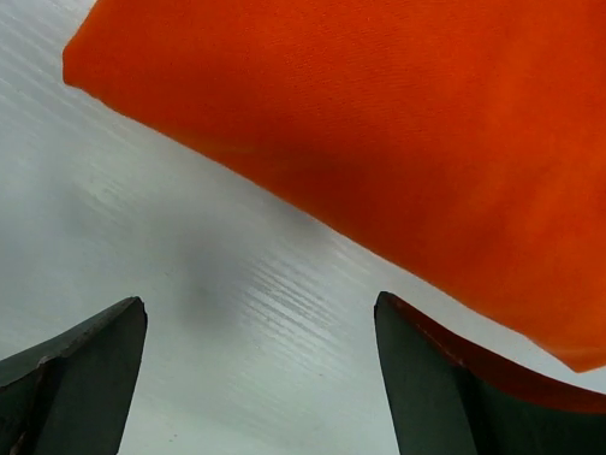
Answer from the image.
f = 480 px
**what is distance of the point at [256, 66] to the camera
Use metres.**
0.127 metres

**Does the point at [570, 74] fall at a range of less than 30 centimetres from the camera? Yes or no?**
Yes

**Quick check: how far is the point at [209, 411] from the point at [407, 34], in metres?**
0.164 metres

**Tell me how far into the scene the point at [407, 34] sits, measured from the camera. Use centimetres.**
13.3 centimetres

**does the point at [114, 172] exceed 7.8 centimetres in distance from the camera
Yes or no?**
Yes

